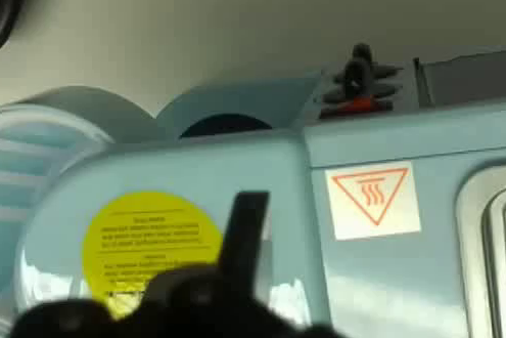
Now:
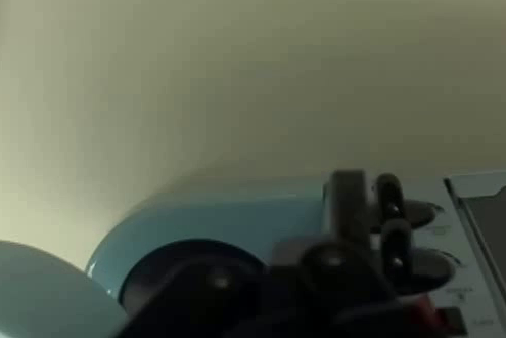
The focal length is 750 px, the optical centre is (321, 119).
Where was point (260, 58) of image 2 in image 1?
out of view
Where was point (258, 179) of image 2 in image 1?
[274, 74]
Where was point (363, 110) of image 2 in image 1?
[354, 14]
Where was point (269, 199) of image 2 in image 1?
[283, 89]
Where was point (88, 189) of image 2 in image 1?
[143, 88]
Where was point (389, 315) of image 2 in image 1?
on the gripper
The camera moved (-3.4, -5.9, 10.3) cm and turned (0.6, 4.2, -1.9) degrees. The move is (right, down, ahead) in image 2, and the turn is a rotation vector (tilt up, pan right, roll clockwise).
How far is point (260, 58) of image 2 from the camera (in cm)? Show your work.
In image 1: out of view, so can't triangulate
Depth ≈ 38.7 cm
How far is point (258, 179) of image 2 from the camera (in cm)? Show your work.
In image 1: (274, 74)
Lens distortion: small
With the camera's turn undone = (274, 74) rotated by (-0.6, -4.2, 1.9) degrees = (220, 79)
Disparity in y = 79 - 179 = -100 px
Pixels from centre = 79 - 119 = -40 px
Depth = (focal length * move down - pixels from centre * move ahead) / disparity = (750 * (-5.9) - (-40) * 10.3) / (-100) = (-4425 - (-412)) / (-100) = -4013 / (-100) = 40.1 cm
